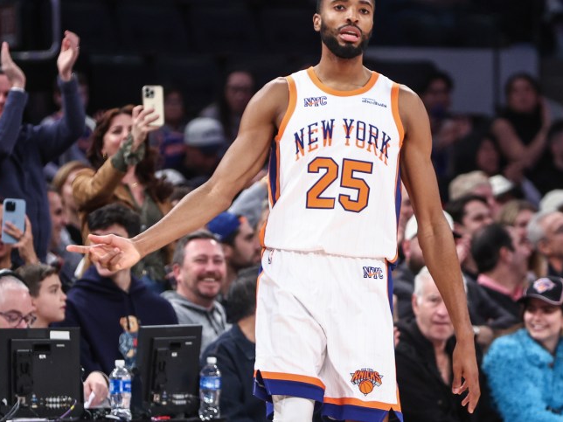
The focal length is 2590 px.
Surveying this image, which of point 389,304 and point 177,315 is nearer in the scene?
point 389,304

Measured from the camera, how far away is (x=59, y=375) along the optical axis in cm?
1077

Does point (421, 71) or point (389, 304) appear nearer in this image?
point (389, 304)

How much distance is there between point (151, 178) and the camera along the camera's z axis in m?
15.0

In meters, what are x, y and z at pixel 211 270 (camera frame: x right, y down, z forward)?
(-0.37, 0.32, 13.76)

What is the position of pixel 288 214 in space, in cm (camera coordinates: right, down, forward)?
(2, 1, 811)

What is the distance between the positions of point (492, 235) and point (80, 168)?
2676 millimetres

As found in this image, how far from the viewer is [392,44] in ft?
79.3

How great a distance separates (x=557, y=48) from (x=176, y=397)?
15.0 m

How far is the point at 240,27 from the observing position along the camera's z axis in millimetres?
23561

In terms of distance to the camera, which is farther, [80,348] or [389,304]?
[80,348]

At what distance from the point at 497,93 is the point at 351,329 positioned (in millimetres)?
16317

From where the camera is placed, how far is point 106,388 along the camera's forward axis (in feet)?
38.7

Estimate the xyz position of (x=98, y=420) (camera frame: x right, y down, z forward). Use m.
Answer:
(-0.76, 0.87, 10.73)

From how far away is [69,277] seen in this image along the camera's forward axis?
49.1 ft

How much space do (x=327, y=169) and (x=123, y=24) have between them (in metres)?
14.6

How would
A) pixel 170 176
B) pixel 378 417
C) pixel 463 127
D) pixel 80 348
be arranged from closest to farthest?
1. pixel 378 417
2. pixel 80 348
3. pixel 170 176
4. pixel 463 127

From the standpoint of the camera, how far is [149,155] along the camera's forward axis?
1482 centimetres

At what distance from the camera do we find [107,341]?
42.2ft

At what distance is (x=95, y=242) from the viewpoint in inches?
297

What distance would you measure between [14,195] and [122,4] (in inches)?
348

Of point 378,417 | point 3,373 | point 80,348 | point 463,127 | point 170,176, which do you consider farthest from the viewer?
point 463,127

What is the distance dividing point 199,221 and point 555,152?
14370 mm
